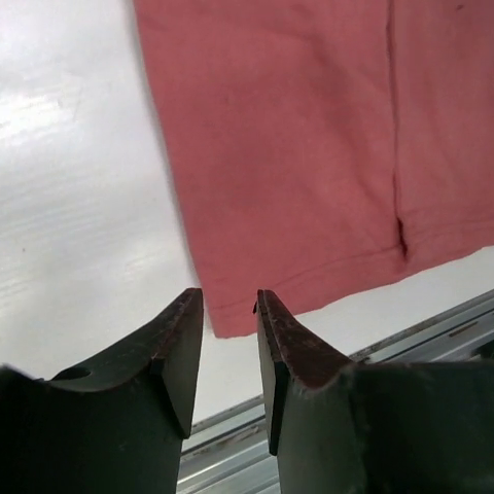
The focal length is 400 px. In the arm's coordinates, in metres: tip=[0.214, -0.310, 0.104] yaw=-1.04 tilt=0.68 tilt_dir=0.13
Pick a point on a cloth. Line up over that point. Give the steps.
Cloth: at (350, 138)
Going straight down, the gripper lands at: (188, 241)
Error right in the picture ≈ 0.097 m
Error up in the picture ≈ 0.057 m
Picture right, in the arm's axes = (cos(yaw), sin(yaw)) = (cos(-1.04), sin(-1.04)) = (0.506, -0.862)
Picture up, in the arm's axes = (-sin(yaw), cos(yaw)) = (0.862, 0.506)
Move = error right × picture right + error up × picture up = 0.097 × (0.506, -0.862) + 0.057 × (0.862, 0.506) = (0.098, -0.055) m
New position = tip + move = (0.214, -0.310) + (0.098, -0.055) = (0.312, -0.365) m
Length of the move = √(0.098² + (-0.055)²) = 0.112 m
Lined up before the move (within 0.02 m)? 0.112 ≥ 0.02, so no
